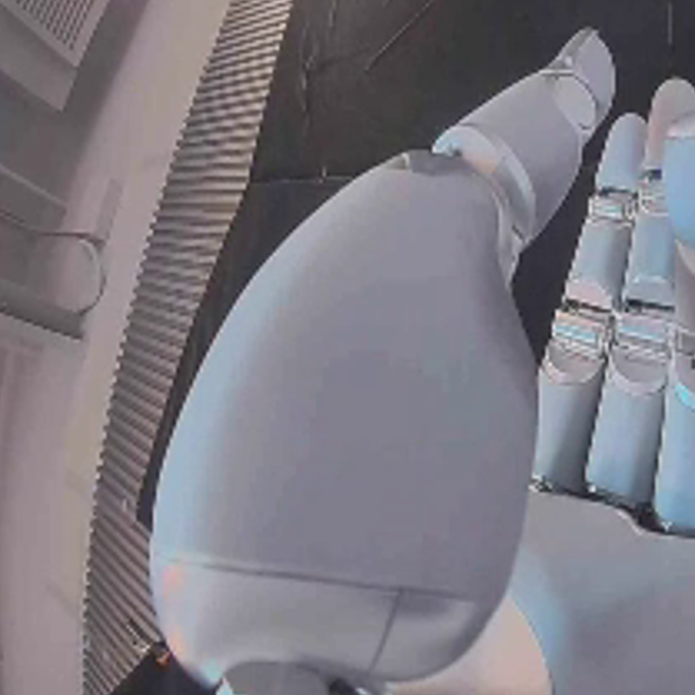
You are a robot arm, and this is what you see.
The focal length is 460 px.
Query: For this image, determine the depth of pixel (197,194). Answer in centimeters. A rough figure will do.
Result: 134 cm
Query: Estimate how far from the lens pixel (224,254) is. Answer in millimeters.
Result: 1195 mm
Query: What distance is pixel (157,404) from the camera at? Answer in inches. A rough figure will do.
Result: 50 in
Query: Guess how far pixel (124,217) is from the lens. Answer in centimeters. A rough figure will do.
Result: 159 cm
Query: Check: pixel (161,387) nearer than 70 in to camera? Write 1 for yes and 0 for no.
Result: 1
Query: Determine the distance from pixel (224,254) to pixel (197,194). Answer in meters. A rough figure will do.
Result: 0.26 m
